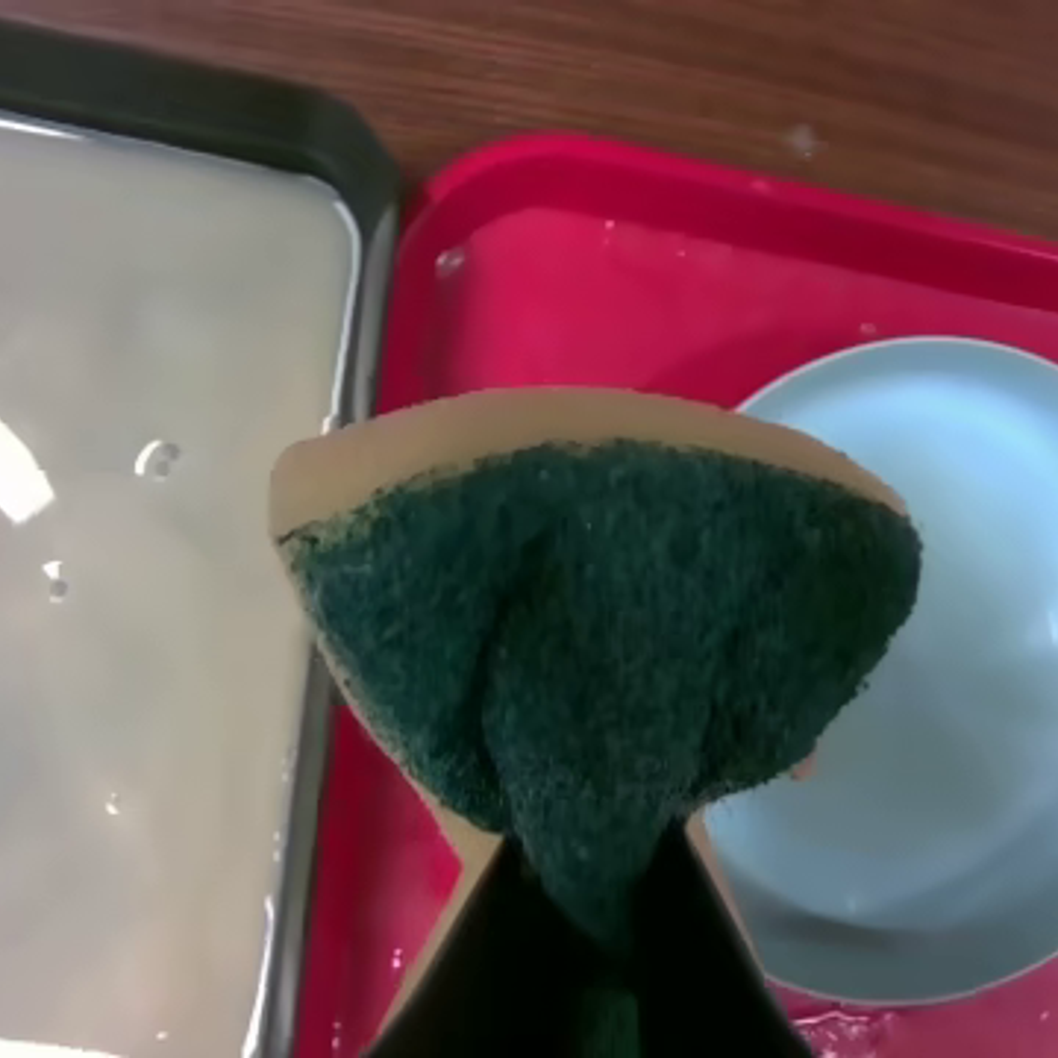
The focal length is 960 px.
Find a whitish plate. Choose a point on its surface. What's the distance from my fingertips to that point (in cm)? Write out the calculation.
Where the fingertips would meet: pixel (593, 868), depth ≈ 9.5 cm
Whitish plate: pixel (968, 836), depth ≈ 29.1 cm
Ahead = object depth - fingertip depth = 29.1 - 9.5 = 19.6 cm
Right of the fingertips ≈ 11.3 cm
Down from the fingertips ≈ 6.0 cm
Total distance = sqrt(ahead^2 + right^2 + down^2) = sqrt(19.6^2 + 11.3^2 + 6.0^2) = 23.4 cm
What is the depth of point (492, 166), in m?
0.23
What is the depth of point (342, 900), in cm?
25.0
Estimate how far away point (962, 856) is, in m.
0.29
